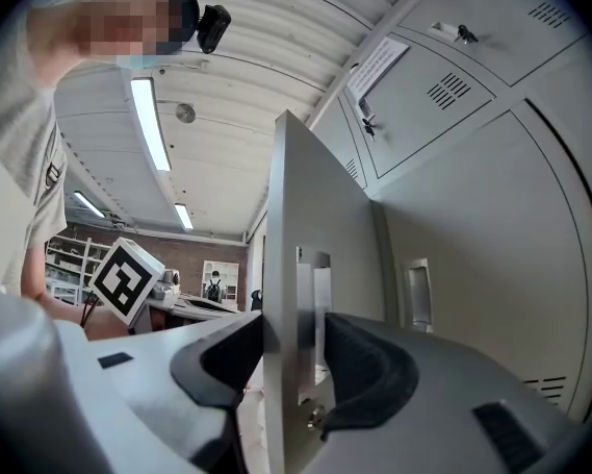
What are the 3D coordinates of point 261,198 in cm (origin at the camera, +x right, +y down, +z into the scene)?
(-67.1, -74.9, 296.9)

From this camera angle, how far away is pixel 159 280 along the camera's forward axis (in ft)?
0.555

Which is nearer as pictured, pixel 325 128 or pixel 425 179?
pixel 425 179

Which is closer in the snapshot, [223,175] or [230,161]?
[230,161]

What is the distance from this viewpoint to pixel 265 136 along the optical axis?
168.4cm

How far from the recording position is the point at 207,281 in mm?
3823

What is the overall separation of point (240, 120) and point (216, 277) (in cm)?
378.3

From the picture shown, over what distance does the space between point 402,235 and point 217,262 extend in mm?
4707

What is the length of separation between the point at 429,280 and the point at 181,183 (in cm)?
321.0

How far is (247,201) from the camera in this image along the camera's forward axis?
3051 millimetres

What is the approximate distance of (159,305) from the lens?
141 millimetres

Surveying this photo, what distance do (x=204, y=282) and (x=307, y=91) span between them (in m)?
4.511

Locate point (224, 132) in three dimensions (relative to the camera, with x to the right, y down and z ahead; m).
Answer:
(-0.853, -1.229, 1.557)

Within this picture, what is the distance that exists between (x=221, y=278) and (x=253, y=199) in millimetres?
2458

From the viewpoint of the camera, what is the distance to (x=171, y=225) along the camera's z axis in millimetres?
3718

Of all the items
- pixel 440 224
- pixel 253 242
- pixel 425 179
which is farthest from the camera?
pixel 253 242

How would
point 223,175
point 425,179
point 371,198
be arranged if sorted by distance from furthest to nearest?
point 223,175 > point 371,198 > point 425,179

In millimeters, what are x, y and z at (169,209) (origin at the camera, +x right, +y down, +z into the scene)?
(-2906, -603, 2997)

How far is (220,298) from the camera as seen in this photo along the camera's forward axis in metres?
3.593

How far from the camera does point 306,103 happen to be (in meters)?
1.315

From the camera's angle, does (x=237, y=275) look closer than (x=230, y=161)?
No

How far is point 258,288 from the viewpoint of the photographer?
3.693 m

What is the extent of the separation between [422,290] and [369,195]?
0.677 ft
